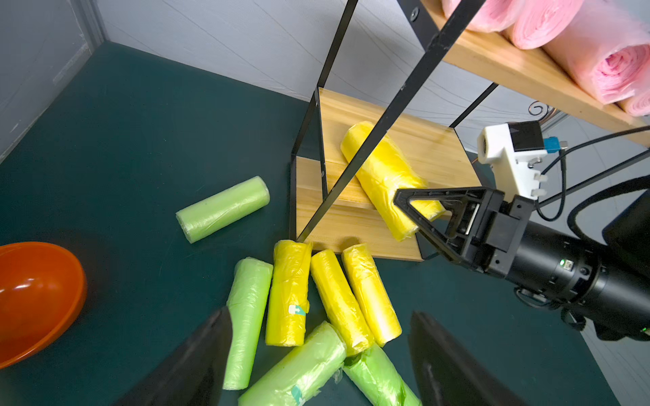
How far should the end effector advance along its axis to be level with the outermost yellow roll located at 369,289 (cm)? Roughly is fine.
19 cm
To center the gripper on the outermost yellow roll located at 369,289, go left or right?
Right
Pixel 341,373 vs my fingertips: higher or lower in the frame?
Lower
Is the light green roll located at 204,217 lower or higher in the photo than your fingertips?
Higher
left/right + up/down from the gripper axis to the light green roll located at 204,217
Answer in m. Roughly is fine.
Left 0.17 m, down 0.09 m
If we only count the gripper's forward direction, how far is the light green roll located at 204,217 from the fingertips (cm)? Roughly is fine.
22 cm
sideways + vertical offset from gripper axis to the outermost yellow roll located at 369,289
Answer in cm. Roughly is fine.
Right 7 cm, down 20 cm
